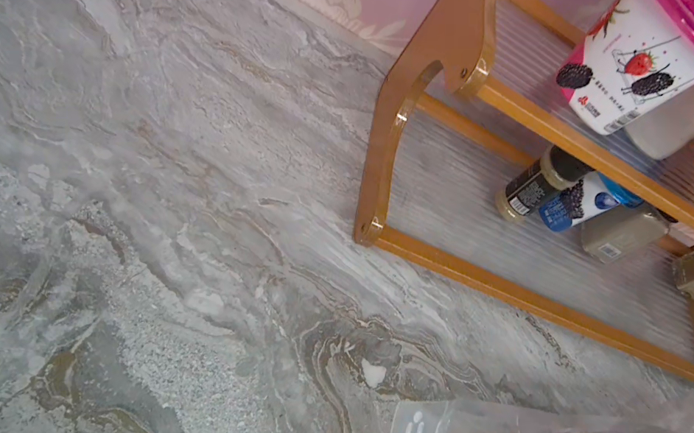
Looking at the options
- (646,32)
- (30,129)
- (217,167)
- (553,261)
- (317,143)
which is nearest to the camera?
(646,32)

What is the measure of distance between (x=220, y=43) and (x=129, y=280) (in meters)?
0.216

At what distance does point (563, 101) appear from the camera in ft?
1.206

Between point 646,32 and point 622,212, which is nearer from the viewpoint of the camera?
point 646,32

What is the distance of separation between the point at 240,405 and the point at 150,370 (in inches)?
2.23

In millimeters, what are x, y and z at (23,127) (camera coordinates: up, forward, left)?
(51, 349, 200)

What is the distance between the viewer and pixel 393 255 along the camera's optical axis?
42.7cm

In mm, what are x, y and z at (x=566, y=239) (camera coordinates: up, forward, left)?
(-25, 540, -255)

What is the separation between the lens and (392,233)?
0.404m

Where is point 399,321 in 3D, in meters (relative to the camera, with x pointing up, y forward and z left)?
(-0.081, 0.399, -0.045)

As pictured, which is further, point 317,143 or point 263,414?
point 317,143

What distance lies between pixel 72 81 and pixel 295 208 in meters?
0.170

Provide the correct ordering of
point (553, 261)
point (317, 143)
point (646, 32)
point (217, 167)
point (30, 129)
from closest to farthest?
point (646, 32)
point (30, 129)
point (217, 167)
point (317, 143)
point (553, 261)

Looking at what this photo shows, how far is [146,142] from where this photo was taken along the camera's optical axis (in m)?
0.380

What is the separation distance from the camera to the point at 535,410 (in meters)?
0.405

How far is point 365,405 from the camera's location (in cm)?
35.4

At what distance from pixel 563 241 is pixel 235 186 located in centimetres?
36.2

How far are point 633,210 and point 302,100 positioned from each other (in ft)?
1.115

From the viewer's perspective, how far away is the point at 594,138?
364 millimetres

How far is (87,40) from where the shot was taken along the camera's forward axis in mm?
399

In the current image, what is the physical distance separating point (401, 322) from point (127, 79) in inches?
10.57

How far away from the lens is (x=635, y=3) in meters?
0.305

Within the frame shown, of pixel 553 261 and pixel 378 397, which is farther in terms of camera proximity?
pixel 553 261
